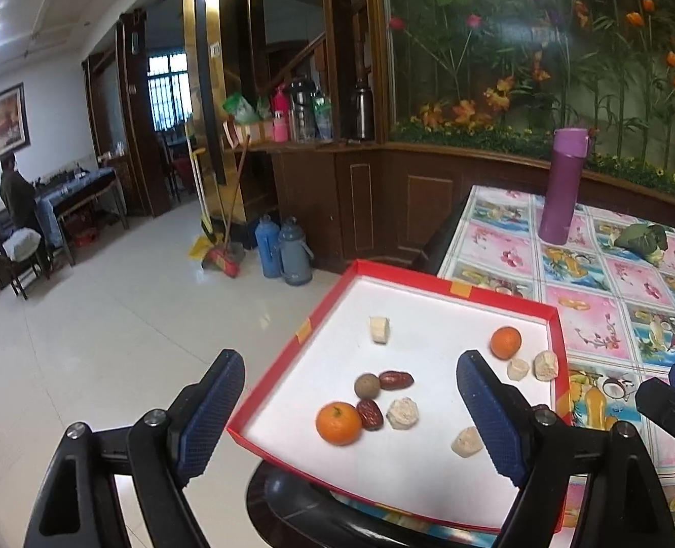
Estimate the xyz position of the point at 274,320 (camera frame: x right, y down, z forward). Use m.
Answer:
(-0.316, 0.235, 1.535)

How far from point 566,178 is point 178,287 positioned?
2048mm

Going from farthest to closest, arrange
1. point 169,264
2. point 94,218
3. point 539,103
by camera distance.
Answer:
point 94,218, point 169,264, point 539,103

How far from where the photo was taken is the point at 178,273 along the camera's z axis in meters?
2.01

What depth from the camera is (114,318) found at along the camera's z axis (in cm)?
161.3

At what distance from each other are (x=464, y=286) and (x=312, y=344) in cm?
18.5

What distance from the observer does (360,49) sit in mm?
1406

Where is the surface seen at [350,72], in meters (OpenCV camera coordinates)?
(0.059, -1.073, 1.420)

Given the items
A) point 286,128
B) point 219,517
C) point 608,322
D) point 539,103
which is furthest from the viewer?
point 286,128

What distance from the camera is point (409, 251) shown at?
1682 millimetres

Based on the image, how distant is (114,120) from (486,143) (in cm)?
434.4

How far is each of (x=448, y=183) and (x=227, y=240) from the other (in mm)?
1428

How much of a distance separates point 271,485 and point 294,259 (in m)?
1.51

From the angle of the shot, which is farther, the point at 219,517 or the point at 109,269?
the point at 109,269

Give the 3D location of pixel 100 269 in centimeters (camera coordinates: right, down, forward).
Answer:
(-211.4, -2.6, 219.2)

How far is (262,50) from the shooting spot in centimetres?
171.4

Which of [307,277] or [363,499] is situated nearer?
[363,499]

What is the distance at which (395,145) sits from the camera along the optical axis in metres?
1.40

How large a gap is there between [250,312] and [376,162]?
3.320 feet

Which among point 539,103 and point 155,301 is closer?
point 539,103

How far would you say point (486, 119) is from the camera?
1176 mm

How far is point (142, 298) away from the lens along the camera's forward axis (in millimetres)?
1776

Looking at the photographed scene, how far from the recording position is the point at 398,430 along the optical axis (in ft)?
0.74
